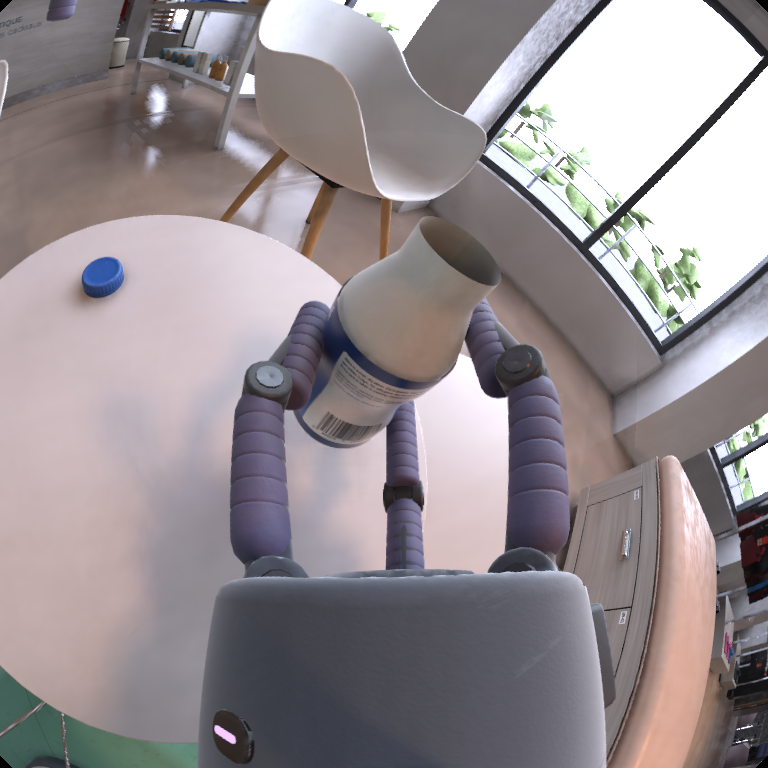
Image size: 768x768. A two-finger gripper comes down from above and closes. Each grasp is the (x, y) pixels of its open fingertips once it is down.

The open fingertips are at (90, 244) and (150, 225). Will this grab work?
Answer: No

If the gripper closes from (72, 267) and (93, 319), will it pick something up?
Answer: No

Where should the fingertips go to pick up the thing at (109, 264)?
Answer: [[69, 293], [137, 268]]

